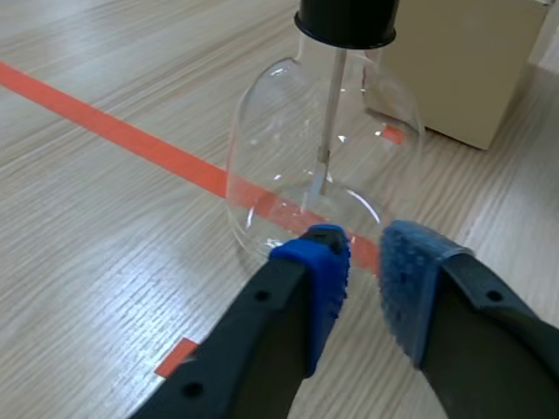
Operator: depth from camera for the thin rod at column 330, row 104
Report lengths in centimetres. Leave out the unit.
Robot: 19.5
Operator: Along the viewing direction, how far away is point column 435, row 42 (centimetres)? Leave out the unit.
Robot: 30.8
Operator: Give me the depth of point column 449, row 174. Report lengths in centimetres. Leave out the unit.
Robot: 31.1
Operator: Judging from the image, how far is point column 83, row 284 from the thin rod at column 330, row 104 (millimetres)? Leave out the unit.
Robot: 144
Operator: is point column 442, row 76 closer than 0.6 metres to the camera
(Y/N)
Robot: Y.
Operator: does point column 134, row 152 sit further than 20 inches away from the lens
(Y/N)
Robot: N.
